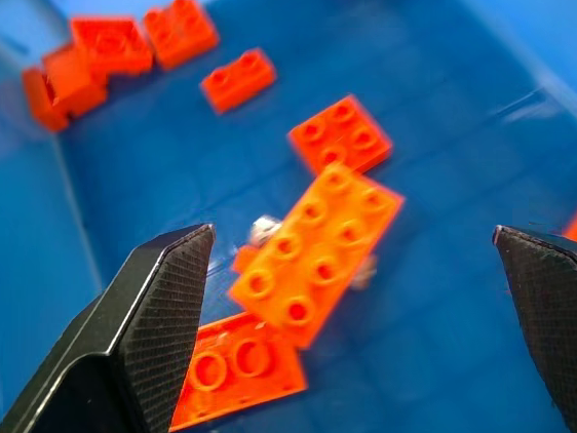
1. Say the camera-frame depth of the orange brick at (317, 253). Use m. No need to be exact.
Close to 0.15 m.
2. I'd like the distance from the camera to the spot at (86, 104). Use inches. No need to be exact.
That's 8 in.
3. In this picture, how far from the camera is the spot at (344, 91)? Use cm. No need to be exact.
Depth: 19 cm.
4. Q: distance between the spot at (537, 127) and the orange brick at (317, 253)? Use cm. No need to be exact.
11 cm
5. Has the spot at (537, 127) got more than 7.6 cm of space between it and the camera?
Yep.
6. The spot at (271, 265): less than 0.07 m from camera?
Nope.
